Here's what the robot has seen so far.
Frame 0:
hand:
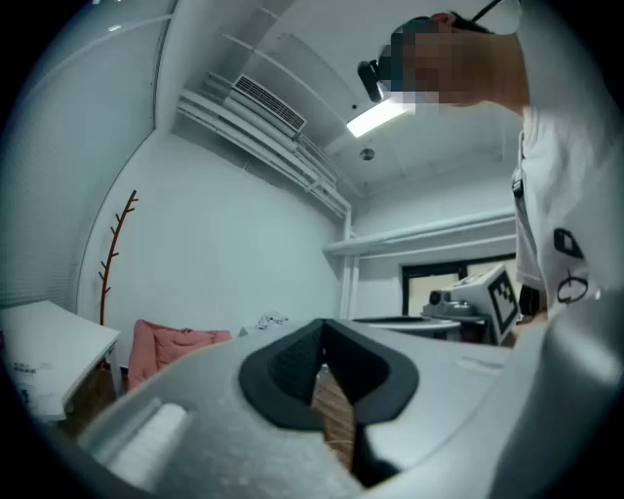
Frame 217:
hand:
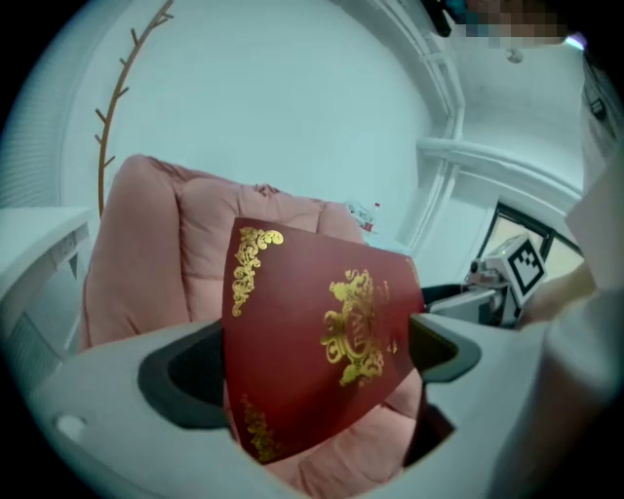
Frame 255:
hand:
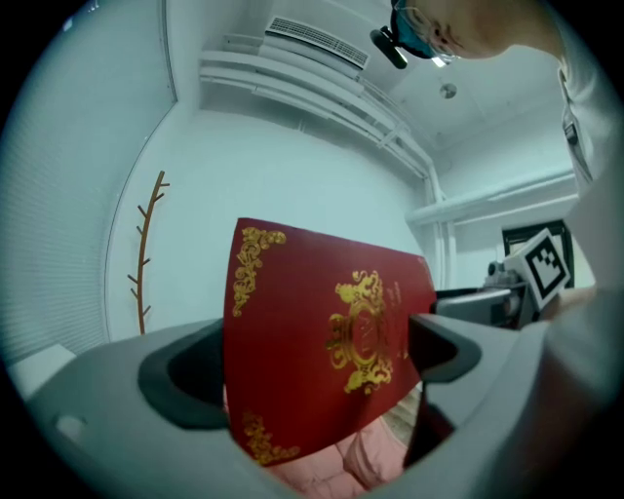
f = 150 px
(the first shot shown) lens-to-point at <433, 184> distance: 5.7 ft.
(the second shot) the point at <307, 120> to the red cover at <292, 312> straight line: 3.7 ft.
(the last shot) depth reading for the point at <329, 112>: 3.7 ft.
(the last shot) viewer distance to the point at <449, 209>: 4.1 ft.
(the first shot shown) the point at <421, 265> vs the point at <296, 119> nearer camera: The point at <296, 119>.
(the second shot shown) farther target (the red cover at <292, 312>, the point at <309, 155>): The point at <309, 155>.
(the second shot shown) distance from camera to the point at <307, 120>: 2.6 ft.
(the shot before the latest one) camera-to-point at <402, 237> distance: 6.6 ft.
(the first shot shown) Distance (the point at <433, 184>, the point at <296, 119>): 6.7 ft.
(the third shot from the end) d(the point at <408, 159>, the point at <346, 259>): 6.2 ft.
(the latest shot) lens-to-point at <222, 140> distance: 3.2 ft.
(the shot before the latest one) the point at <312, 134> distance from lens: 2.8 ft.
